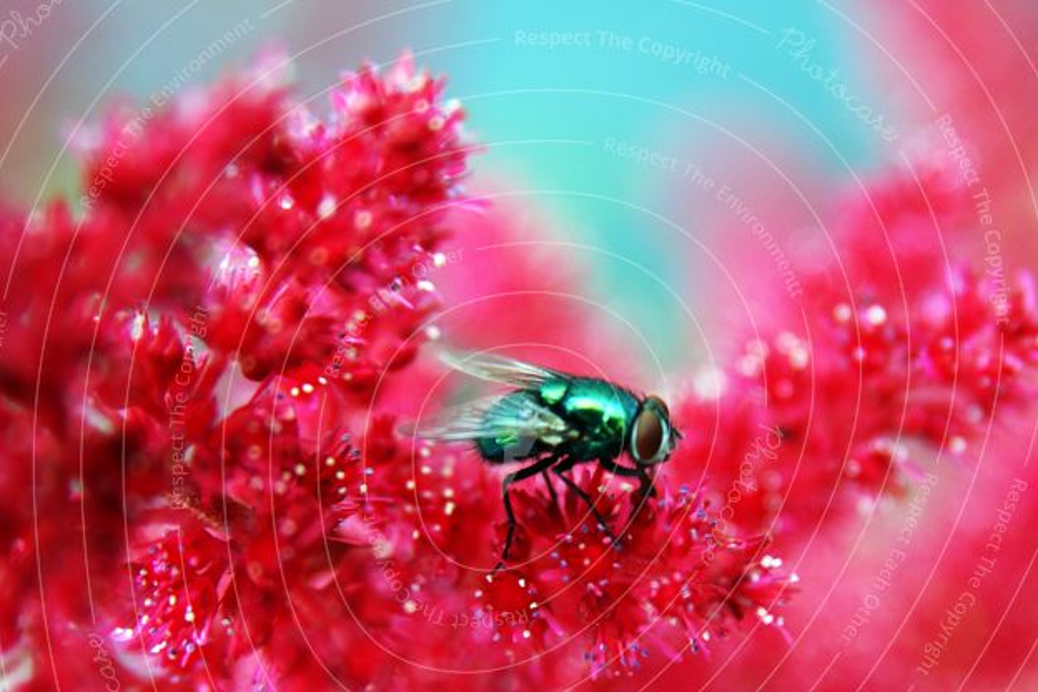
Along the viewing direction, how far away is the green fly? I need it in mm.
53 mm.
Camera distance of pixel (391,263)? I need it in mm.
48 mm.
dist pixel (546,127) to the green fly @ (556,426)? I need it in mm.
19 mm.
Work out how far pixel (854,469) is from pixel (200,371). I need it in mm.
26 mm.
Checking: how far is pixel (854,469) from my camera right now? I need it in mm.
52 mm.
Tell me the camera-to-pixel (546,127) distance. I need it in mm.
63 mm.
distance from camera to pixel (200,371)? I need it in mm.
46 mm.
